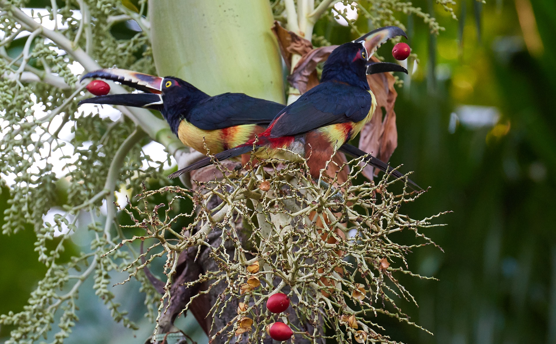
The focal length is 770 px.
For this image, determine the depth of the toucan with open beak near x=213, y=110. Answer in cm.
Its depth is about 94 cm.

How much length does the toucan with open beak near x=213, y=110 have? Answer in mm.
I'd put the toucan with open beak near x=213, y=110 at 400 mm.

